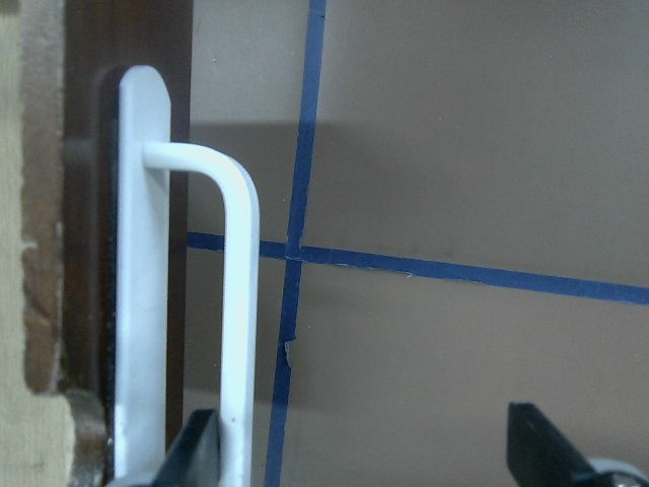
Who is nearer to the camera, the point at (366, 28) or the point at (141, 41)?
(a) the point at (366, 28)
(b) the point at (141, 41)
(b)
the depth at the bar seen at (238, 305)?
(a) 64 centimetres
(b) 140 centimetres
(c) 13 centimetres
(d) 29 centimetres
(c)
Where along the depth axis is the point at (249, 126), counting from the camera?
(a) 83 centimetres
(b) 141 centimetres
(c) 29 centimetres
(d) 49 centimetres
(c)
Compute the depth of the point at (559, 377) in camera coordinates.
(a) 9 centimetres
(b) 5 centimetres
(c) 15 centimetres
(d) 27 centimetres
(d)
